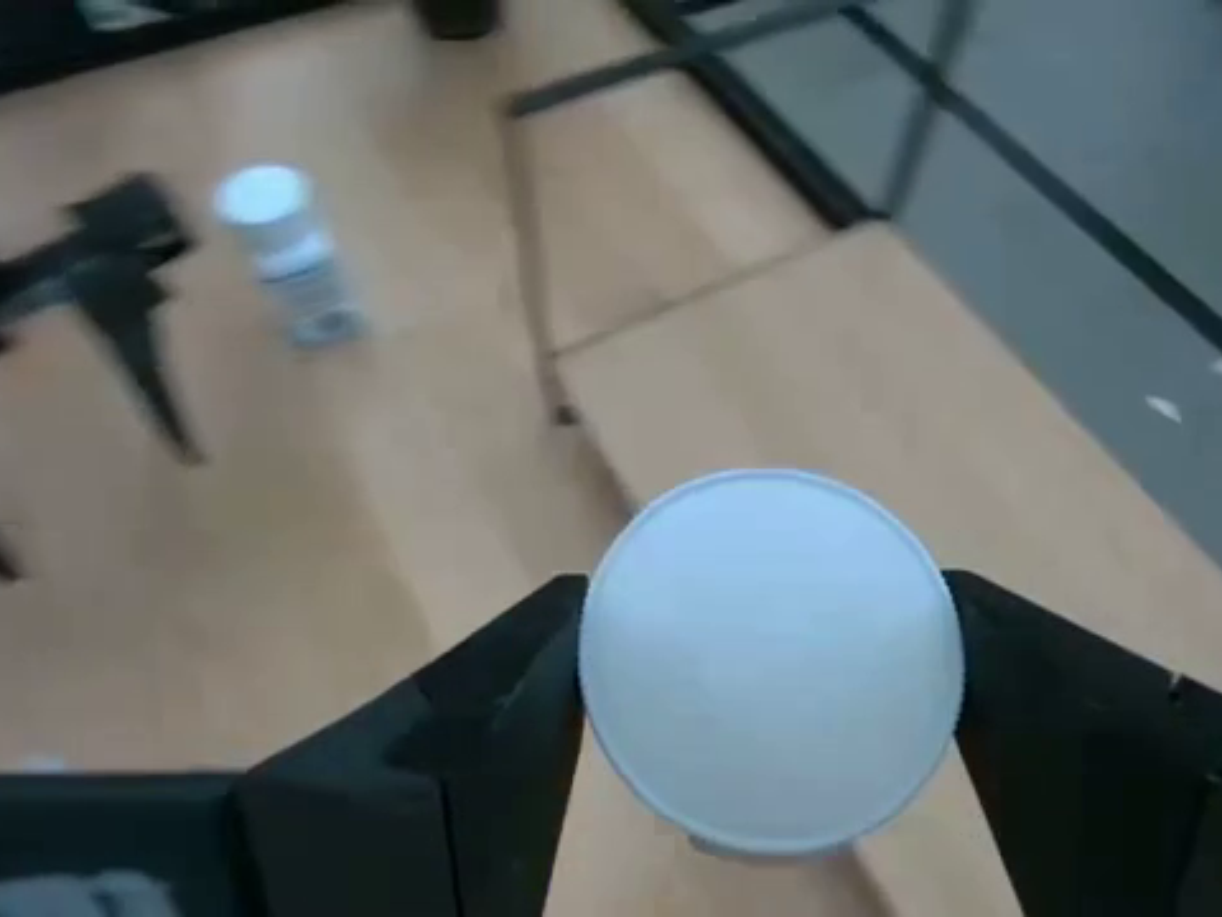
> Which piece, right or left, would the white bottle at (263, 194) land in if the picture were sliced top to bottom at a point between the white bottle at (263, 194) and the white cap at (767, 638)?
Left
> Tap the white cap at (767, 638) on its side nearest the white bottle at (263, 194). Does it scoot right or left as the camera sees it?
Right
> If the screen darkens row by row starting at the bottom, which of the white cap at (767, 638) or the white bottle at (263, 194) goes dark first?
The white cap
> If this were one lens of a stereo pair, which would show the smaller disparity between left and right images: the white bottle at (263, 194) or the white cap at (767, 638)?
The white bottle
